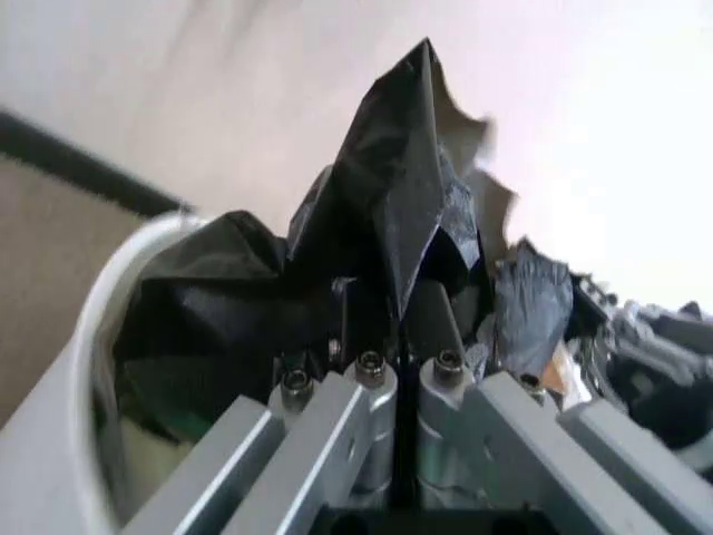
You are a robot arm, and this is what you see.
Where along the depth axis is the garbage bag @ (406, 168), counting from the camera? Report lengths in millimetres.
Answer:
122 mm or so.
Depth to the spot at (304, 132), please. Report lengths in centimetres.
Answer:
59 cm or so.
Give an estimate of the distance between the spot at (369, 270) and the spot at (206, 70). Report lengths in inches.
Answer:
18 in
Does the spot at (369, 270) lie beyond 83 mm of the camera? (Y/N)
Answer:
Y
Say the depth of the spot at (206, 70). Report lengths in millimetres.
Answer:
About 474 mm from the camera.
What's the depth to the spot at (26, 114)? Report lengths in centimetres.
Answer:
The camera is 44 cm from the spot at (26, 114).
